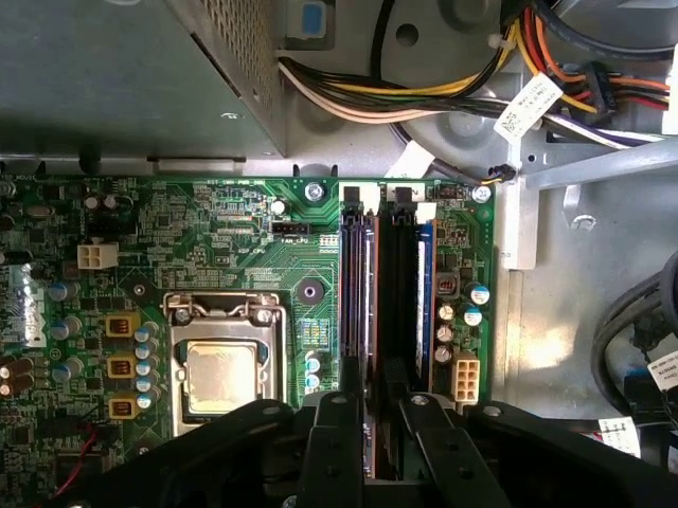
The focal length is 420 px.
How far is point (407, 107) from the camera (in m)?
0.177
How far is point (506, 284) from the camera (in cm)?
19.5
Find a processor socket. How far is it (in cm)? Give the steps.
Location: (227, 336)
Edges: (170, 365), (284, 357)
Size in the image = √((284 - 170)² + (365 - 357)²) = 114 px
True size ≈ 5.0 cm
Depth = focal length × true size / size in the image = 420 × 5.0 / 114 = 18.4 cm
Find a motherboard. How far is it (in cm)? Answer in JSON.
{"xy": [171, 301], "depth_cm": 17.9}
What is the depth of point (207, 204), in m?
0.180
